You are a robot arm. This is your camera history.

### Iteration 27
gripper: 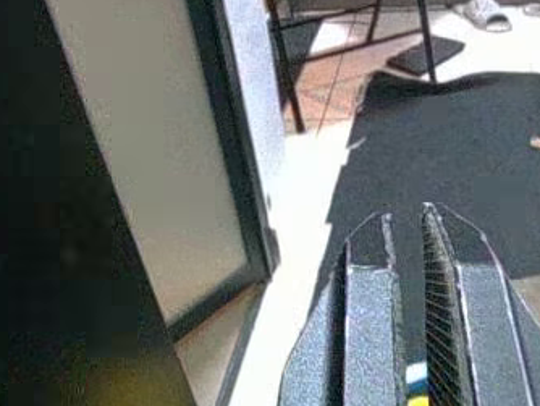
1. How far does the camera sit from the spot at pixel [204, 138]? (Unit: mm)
1057 mm

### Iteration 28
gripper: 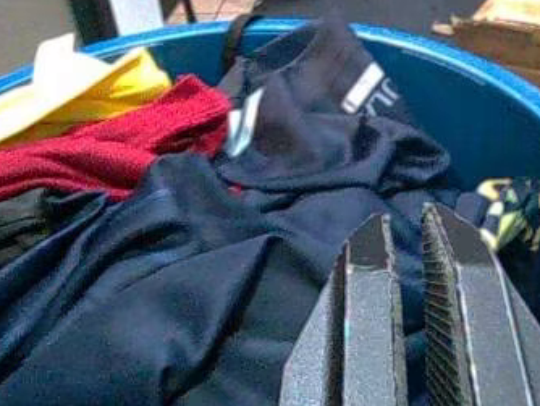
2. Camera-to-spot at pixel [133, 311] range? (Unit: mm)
193 mm
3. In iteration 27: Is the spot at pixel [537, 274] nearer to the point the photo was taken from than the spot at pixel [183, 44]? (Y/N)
N
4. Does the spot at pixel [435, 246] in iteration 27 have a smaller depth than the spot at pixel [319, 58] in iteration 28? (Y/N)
Y
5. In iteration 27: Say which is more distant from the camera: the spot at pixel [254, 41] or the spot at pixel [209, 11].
The spot at pixel [254, 41]
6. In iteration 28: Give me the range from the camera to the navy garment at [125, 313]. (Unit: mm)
193 mm
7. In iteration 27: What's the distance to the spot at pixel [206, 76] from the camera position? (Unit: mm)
1024 mm
